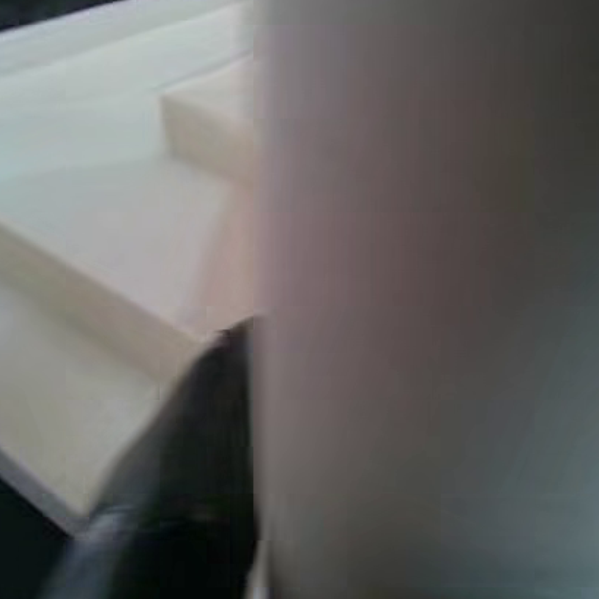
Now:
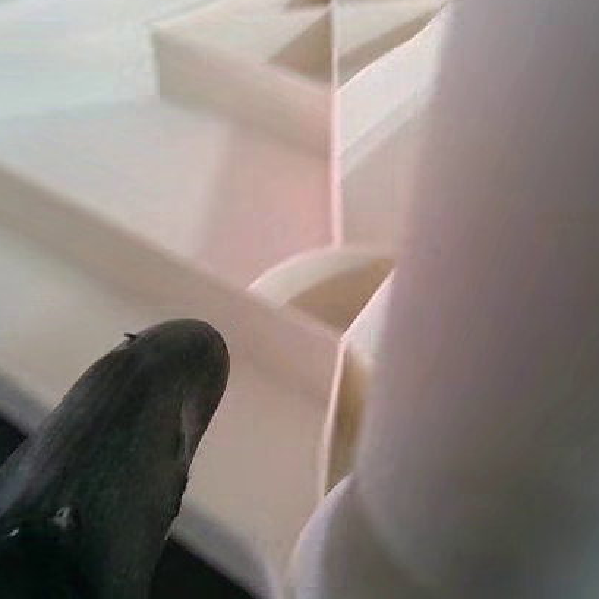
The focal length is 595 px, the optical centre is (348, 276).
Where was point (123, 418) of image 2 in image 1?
on the gripper
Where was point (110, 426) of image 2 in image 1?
on the gripper
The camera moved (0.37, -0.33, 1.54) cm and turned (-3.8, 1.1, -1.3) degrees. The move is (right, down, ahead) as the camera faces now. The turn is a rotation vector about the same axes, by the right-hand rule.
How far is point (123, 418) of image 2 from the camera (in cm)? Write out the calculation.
Match in image 1: it moves with the camera, so can't triangulate
Depth ≈ 6.8 cm
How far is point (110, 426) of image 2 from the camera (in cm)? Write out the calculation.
Match in image 1: it moves with the camera, so can't triangulate
Depth ≈ 6.6 cm
